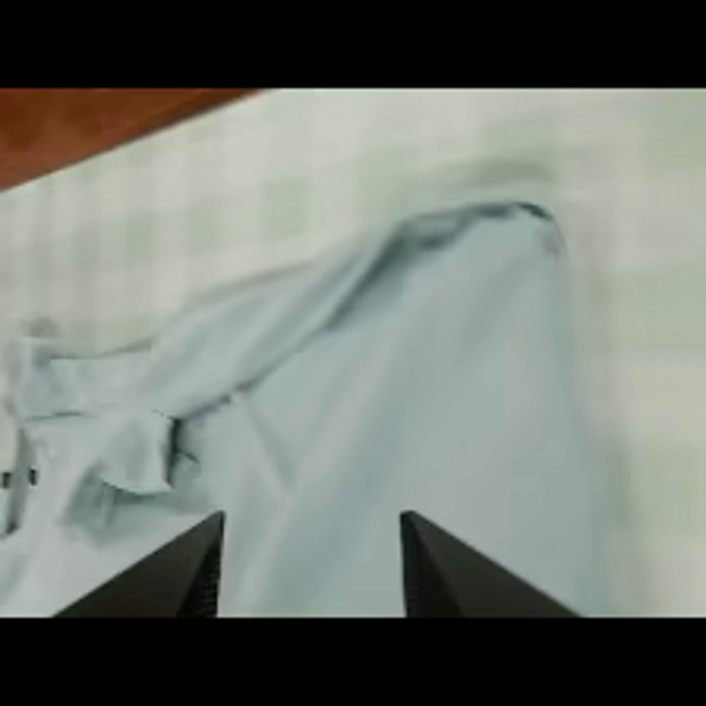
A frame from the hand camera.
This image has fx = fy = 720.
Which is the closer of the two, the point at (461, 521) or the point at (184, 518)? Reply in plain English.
The point at (461, 521), it seems.
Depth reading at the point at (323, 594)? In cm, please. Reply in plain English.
Maybe 45.1 cm.
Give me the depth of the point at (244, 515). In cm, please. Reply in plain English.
I'd say 49.4 cm.
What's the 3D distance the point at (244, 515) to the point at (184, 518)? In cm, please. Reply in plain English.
It comes to 6.7 cm.
